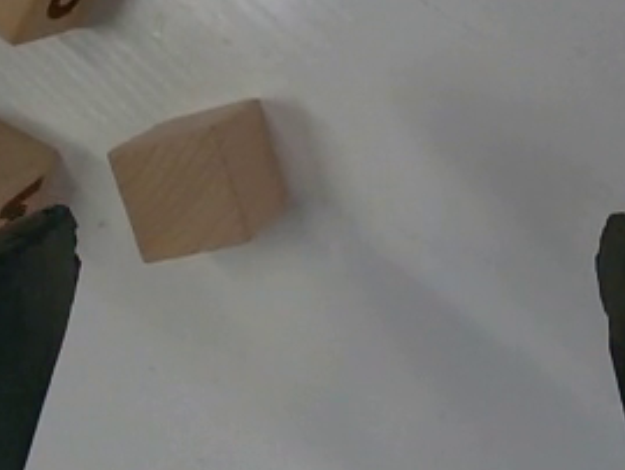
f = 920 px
Is the separation between the surface at (x=207, y=77) and the camera under 10 cm?
A) No
B) Yes
Answer: A
the surface at (x=586, y=38) or the surface at (x=284, y=140) nearer to camera
A) the surface at (x=284, y=140)
B) the surface at (x=586, y=38)
Answer: B
distance camera the surface at (x=389, y=175)
A) 23.4 cm
B) 15.2 cm
C) 35.9 cm
D) 9.9 cm
Answer: A
